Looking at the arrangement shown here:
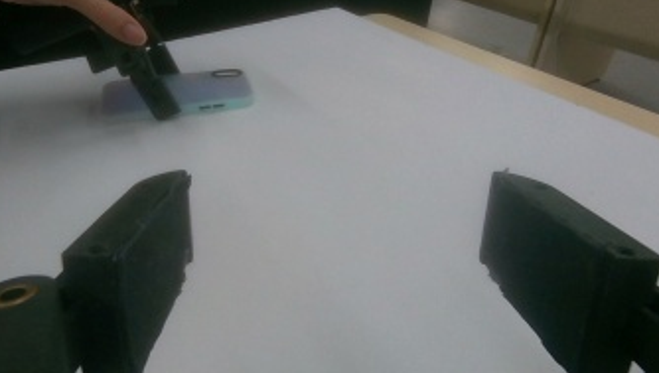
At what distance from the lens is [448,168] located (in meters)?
0.35

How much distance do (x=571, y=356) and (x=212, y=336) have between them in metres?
0.18

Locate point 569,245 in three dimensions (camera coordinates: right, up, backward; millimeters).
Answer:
(42, -10, -78)

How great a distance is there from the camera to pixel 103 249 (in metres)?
0.06

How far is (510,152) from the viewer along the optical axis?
370mm

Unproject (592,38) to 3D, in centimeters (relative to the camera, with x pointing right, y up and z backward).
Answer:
(92.1, 52.1, -154.0)

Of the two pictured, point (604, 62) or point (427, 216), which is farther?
point (604, 62)

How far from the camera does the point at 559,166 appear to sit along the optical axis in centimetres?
35.7

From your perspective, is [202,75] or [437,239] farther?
[202,75]

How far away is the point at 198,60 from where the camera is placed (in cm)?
50.2

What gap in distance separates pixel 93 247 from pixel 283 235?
0.717 feet

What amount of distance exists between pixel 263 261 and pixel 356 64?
31.7 centimetres

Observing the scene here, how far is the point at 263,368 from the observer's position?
20.9cm

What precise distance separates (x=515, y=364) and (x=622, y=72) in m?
2.39

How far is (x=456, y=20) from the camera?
100.35 inches

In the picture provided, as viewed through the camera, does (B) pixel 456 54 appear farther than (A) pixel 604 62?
No

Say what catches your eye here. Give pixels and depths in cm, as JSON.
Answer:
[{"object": "phone", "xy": [198, 95], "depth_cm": 41.1}]

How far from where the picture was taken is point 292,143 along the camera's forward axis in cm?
36.8
